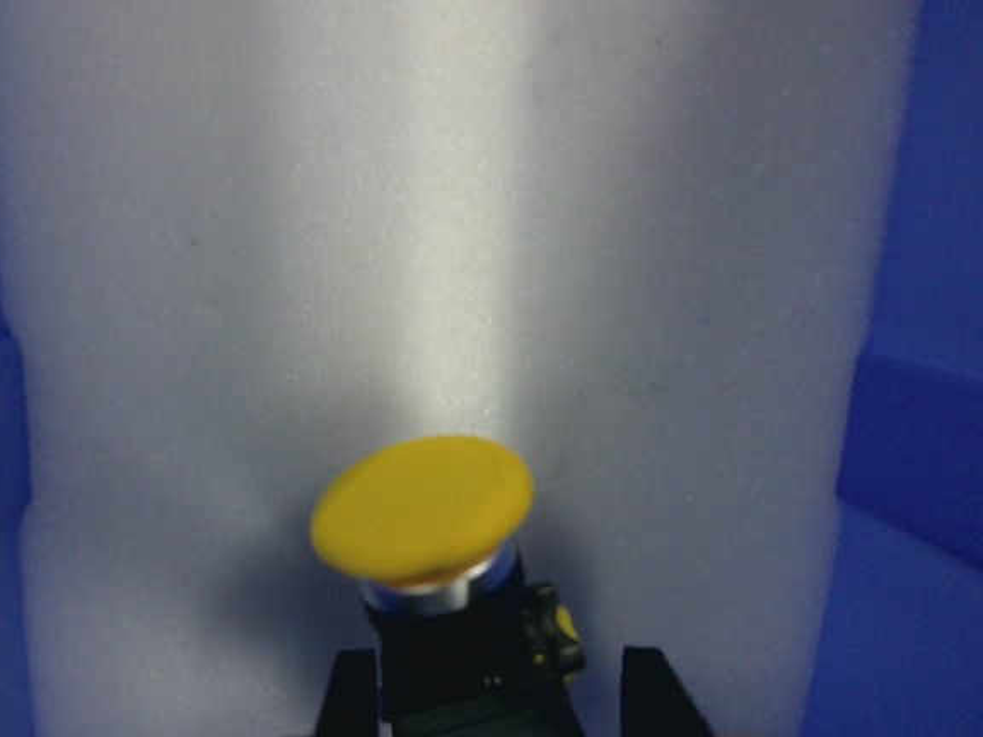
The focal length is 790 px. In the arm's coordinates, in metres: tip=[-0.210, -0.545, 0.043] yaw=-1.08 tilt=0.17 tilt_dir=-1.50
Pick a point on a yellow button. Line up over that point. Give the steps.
Yellow button: at (422, 510)
Going straight down, the gripper lands at: (498, 695)
Error right in the picture ≈ -0.016 m
Error up in the picture ≈ 0.042 m
Picture right, in the arm's axes = (cos(yaw), sin(yaw)) = (cos(-1.08), sin(-1.08)) = (0.471, -0.882)
Picture up, in the arm's axes = (-sin(yaw), cos(yaw)) = (0.882, 0.471)
Move = error right * picture right + error up * picture up = -0.016 * (0.471, -0.882) + 0.042 * (0.882, 0.471) = (0.030, 0.034) m
Target = tip + move = (-0.210, -0.545) + (0.030, 0.034) = (-0.180, -0.511) m
Distance to move = sqrt(0.030^2 + 0.034^2) = 0.045 m
Lined up before moving (within 0.02 m)? 0.045 >= 0.02, so no
